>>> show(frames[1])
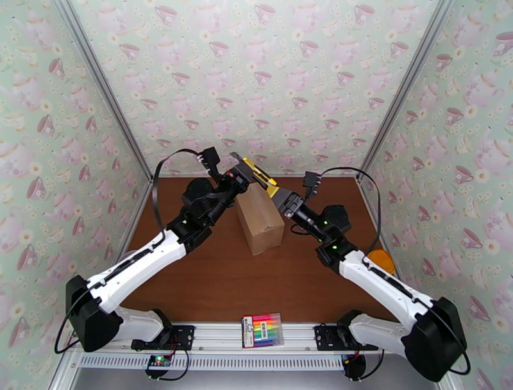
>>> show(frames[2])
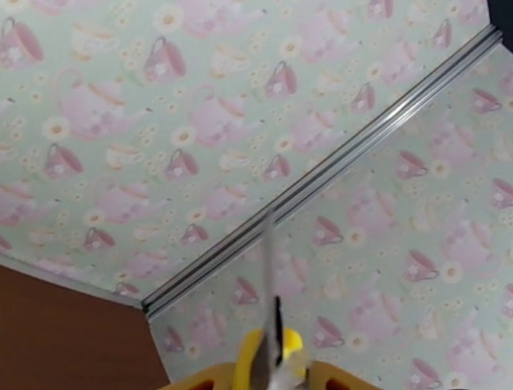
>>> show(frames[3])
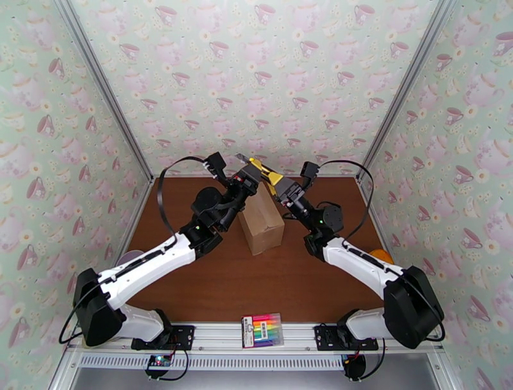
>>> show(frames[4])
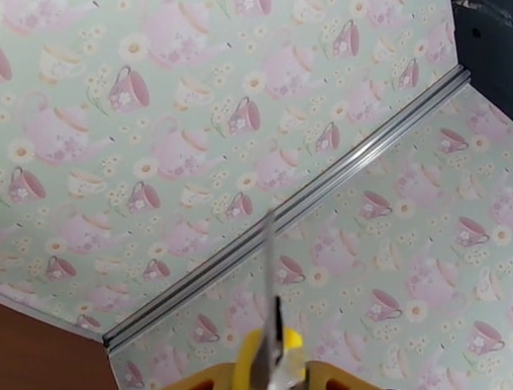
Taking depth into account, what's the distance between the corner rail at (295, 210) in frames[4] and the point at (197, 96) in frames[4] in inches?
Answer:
13.3 inches
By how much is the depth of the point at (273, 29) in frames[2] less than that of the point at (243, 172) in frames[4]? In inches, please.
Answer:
6.8 inches
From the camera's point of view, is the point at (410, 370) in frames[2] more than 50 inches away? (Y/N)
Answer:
N
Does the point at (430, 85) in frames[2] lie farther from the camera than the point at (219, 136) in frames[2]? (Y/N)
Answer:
Y
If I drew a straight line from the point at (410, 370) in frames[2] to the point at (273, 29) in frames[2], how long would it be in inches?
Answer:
22.7 inches
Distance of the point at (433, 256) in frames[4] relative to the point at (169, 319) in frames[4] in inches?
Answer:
20.9 inches
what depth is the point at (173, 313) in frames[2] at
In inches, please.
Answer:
35.0 inches
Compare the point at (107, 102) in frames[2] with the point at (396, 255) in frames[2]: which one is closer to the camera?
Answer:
the point at (107, 102) in frames[2]
